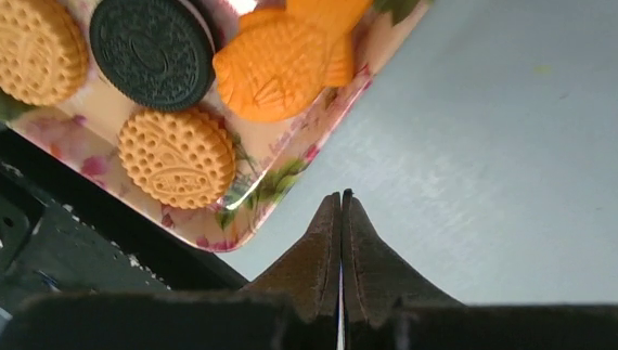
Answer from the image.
<question>hey which is further back, the point at 165,62 or the point at 511,94</question>
<answer>The point at 165,62.</answer>
<question>What distance is the point at 485,270 from the camera at (cm)?</question>
<answer>18.8 cm.</answer>
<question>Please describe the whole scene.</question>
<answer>A floral-patterned tray in the upper left holds round tan cookies, a dark sandwich-style cookie and orange fish-shaped pieces. The tip of a dark gripper points up from the bottom of the view, over a plain pale grey surface. Something black with a few light specks is at the lower left.</answer>
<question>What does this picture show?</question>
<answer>It shows a dark gripper beside a flowery tray that holds tan, black and orange cookie-like items.</answer>
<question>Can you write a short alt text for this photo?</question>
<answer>Gripper near a floral tray of cookies</answer>
<question>i need the depth for the fish-shaped cookie @ 285,66
Give it in cm.</question>
<answer>15.9 cm.</answer>
<question>Which sits further from the lens, the point at 73,13 or the point at 235,280?</question>
<answer>The point at 235,280.</answer>
